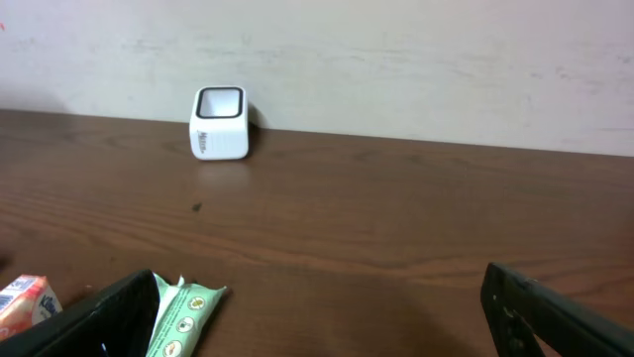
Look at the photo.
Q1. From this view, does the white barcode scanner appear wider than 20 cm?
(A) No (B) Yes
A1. (A)

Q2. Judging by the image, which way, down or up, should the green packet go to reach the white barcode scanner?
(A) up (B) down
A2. (A)

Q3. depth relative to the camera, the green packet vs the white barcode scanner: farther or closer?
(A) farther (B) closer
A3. (B)

